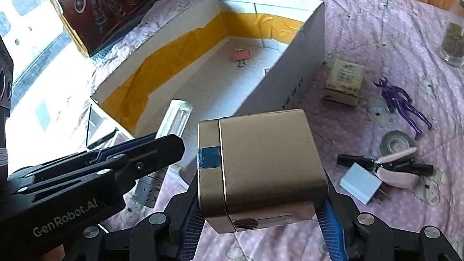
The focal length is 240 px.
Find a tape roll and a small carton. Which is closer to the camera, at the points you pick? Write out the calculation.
Tape roll: pixel (395, 140), depth ≈ 27.9 cm
Small carton: pixel (344, 81), depth ≈ 33.2 cm
Compare the depths: 27.9 < 33.2
Closer to the camera: tape roll
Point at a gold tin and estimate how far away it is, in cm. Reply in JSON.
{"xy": [265, 159], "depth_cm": 9.2}
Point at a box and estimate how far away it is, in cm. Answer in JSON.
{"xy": [292, 68], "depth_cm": 27.6}
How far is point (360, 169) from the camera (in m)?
0.25
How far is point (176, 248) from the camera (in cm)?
6.6
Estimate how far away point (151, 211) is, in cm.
27.6
